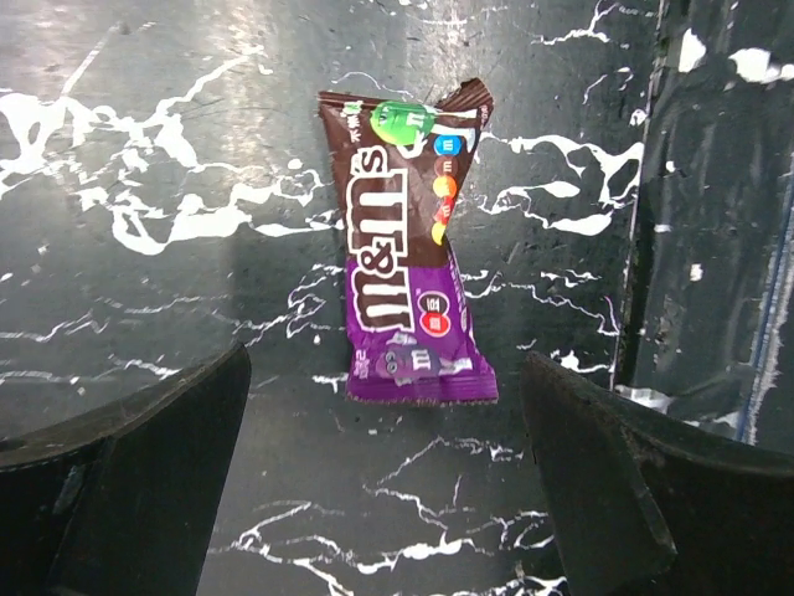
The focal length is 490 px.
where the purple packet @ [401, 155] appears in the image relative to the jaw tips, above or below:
above
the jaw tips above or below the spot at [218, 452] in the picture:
above
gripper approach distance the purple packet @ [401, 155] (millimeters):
63
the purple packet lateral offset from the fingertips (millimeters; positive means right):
6
